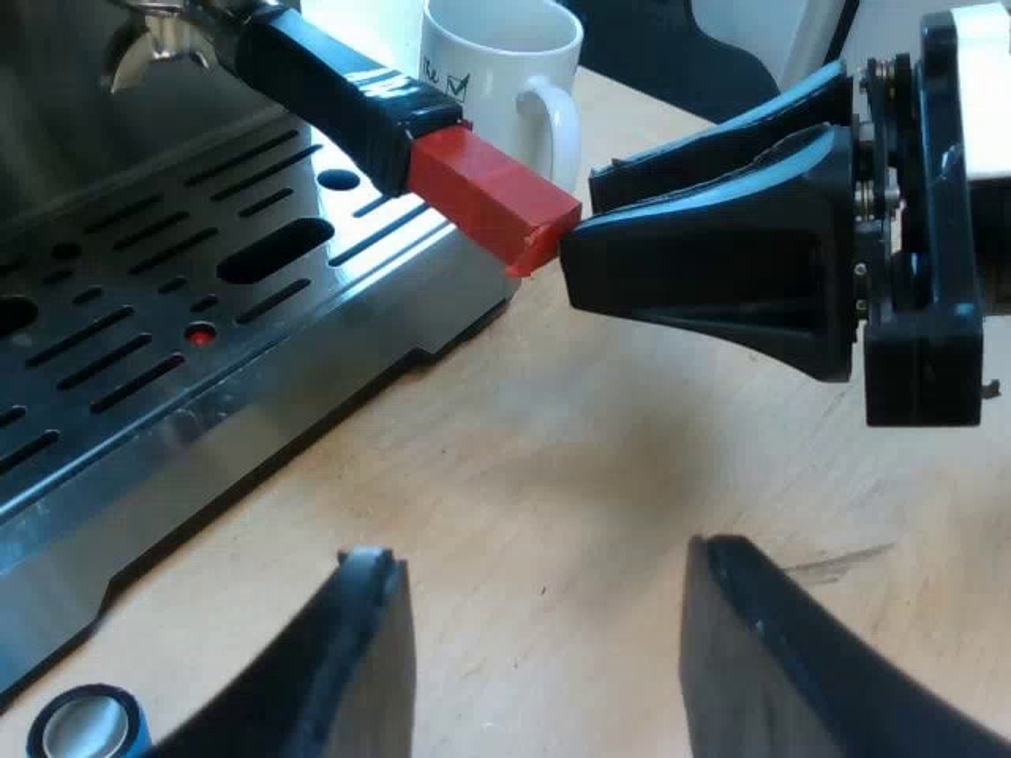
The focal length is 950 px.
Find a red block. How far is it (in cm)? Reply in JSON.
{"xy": [493, 195], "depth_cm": 25.0}
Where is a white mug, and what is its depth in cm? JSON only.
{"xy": [490, 71], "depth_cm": 45.8}
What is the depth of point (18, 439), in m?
0.289
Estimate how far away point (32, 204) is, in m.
0.365
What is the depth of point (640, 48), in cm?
107.4
